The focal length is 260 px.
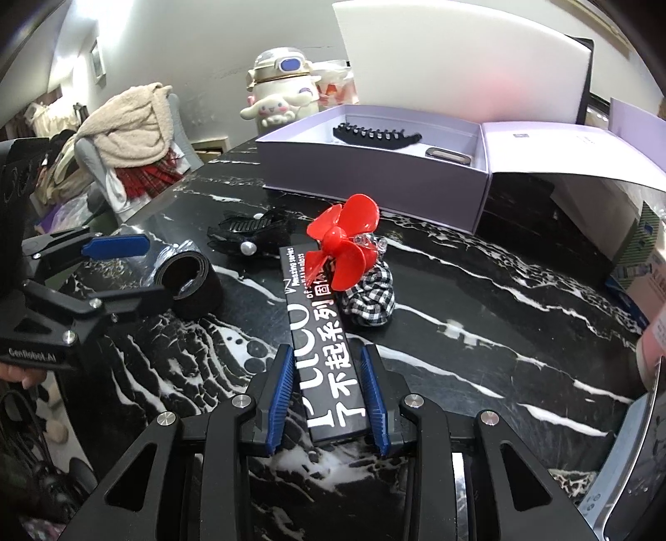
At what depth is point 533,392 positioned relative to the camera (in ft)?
0.33

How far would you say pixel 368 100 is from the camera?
0.32 metres

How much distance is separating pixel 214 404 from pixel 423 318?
0.13 meters

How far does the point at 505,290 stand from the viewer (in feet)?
0.49

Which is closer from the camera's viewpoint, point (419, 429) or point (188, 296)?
point (419, 429)

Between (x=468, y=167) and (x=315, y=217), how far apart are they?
13.3 centimetres

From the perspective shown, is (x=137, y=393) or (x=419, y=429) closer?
(x=419, y=429)

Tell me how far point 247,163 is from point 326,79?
22.5 cm

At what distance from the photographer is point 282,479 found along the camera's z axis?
3.56 inches

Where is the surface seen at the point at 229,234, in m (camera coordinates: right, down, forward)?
(-0.070, -0.035, 0.171)

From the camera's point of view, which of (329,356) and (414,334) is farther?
(414,334)

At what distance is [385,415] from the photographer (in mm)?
73

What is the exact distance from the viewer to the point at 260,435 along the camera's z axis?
66mm

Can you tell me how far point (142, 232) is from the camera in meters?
0.24

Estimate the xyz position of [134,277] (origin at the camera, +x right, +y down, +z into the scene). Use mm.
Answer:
(-182, -6, 191)

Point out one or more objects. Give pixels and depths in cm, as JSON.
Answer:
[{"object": "black marble table", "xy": [479, 291], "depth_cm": 15.0}, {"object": "red propeller", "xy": [346, 246], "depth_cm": 11.5}]

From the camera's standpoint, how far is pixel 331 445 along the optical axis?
0.10 meters

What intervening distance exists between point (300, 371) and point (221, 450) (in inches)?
2.14
